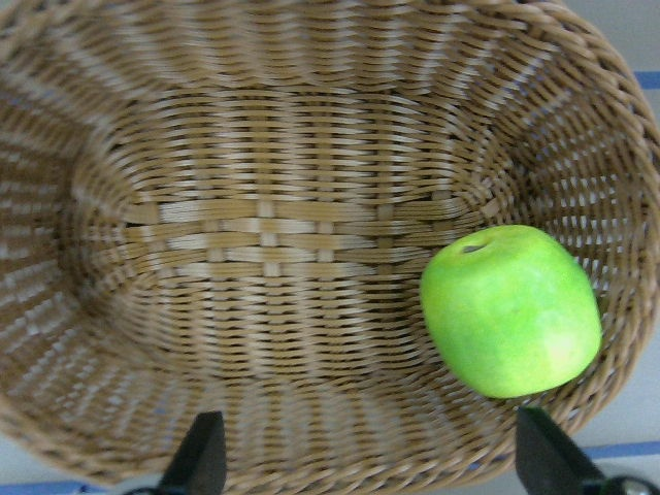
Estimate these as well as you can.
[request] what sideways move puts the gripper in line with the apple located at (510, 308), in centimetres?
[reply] 6.8 cm right.
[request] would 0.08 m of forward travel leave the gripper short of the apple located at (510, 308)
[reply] No
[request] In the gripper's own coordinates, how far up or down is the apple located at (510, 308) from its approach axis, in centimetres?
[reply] 2.4 cm up.
